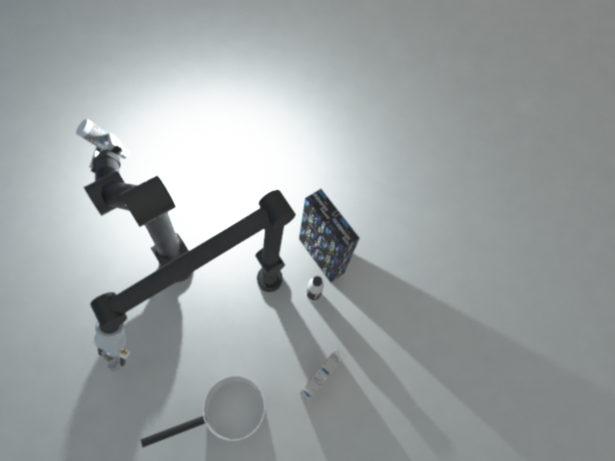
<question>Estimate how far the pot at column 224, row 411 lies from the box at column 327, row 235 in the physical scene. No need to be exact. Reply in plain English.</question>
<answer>About 2 ft.</answer>
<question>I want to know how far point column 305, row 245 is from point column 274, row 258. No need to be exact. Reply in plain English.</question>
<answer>1 ft or so.</answer>
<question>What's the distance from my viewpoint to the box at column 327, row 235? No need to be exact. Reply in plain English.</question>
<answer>I'd say 5 ft.</answer>
